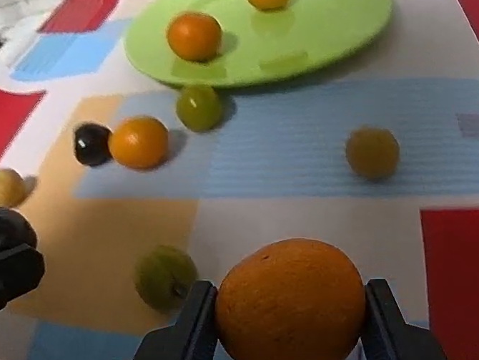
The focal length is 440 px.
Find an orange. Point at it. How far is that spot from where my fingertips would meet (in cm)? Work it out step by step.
Where the fingertips would meet: pixel (292, 294), depth ~ 12.9 cm
Orange: pixel (290, 309), depth ~ 9.5 cm
Forward = object depth - fingertip depth = 9.5 - 12.9 = -3.4 cm
Right of the fingertips ~ -0.1 cm
Down from the fingertips ~ -0.6 cm
Straight-line distance = sqrt(forward**2 + right**2 + down**2) = sqrt((-3.4)**2 + (-0.1)**2 + (-0.6)**2) = 3.5 cm
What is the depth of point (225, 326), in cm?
10.2
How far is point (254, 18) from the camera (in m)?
0.353
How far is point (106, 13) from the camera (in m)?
0.426
